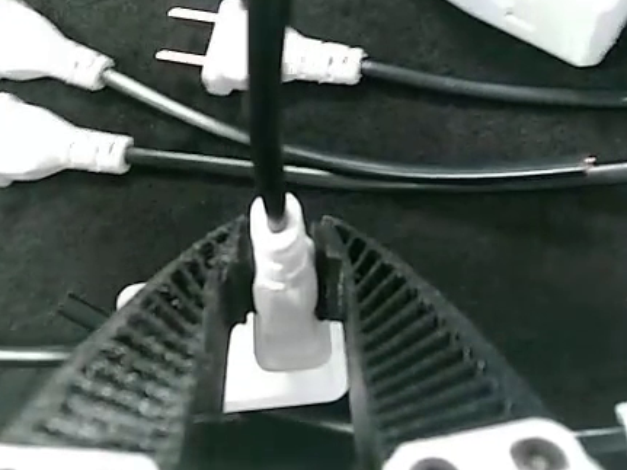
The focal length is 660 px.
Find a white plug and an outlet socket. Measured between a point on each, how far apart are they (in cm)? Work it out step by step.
White plug: pixel (277, 297), depth ≈ 11.9 cm
Outlet socket: pixel (240, 387), depth ≈ 13.4 cm
Offset in the image plane ≈ 2.3 cm
Depth offset = 13.4 - 11.9 = 1.5 cm
Straight-line distance = √(offset in the image plane² + depth offset²) = √(2.3² + 1.5²) = 2.7 cm
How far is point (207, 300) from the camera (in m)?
0.11
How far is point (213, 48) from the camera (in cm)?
16.6
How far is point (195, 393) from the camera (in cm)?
8.8
